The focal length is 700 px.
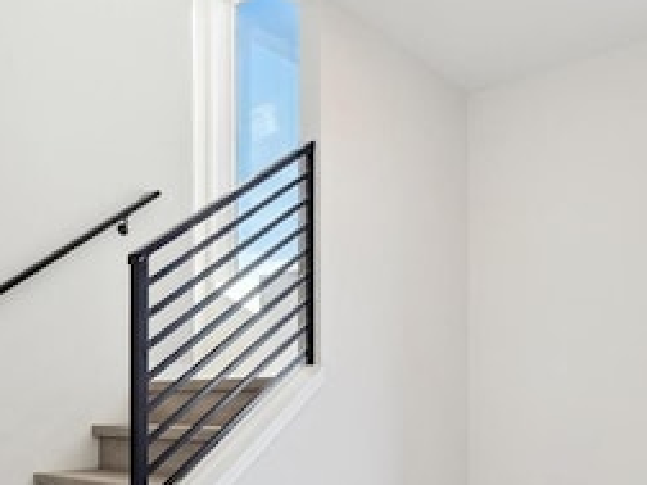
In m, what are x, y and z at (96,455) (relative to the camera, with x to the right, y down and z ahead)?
(-1.03, 1.00, 3.24)

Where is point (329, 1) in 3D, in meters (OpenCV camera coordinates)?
(0.05, -0.90, 2.90)

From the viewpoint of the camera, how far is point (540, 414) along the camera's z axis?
3.00 meters

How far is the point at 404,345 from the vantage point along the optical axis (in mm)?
2969

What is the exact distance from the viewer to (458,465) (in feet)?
10.3

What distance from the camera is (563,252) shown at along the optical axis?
10.0 ft

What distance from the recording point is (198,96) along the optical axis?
14.1ft

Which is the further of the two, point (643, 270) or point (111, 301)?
point (111, 301)

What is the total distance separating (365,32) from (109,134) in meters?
1.34

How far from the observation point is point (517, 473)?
3033mm

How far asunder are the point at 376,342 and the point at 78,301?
1.41 meters

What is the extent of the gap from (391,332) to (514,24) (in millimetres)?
1346

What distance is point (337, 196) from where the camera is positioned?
9.19ft

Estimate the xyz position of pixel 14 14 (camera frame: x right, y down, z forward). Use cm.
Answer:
(-127, -92, 333)

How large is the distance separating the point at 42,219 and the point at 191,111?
105 cm

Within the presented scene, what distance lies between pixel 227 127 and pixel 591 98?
2.15 m

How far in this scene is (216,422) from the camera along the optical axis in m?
2.78

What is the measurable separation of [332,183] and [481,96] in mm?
1135

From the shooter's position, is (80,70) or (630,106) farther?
(80,70)

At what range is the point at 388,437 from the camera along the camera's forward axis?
2811 mm

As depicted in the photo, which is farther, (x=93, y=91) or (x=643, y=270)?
(x=93, y=91)
